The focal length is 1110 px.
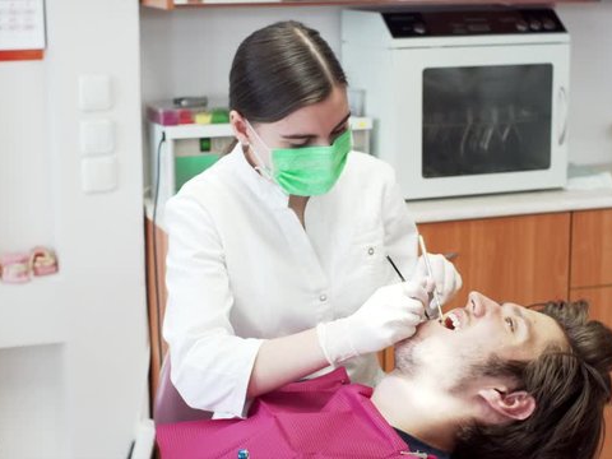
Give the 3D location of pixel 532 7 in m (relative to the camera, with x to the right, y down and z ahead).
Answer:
(0.66, -0.65, 3.27)

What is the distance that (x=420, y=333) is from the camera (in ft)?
6.37

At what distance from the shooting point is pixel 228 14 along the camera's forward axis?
3.31 metres

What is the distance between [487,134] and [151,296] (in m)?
1.07

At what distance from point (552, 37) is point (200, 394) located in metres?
1.79

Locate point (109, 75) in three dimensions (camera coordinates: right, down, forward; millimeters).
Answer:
(-526, -410, 2974)

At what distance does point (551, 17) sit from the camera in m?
3.25

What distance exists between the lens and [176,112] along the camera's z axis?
303 centimetres

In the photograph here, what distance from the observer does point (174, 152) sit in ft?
9.87

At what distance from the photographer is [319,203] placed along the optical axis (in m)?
2.10

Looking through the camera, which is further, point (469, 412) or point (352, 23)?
point (352, 23)

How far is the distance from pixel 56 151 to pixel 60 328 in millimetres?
497

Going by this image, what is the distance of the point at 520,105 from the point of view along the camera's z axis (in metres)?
3.25

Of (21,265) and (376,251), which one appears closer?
(376,251)

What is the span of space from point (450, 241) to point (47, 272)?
3.66 feet

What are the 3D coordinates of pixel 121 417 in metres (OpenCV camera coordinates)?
(-0.53, 0.54, 3.21)

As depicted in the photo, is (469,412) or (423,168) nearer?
(469,412)

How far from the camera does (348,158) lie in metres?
2.17

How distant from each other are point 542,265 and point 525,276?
0.18 feet

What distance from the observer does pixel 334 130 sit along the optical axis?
196cm

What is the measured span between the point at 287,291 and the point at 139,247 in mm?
1147
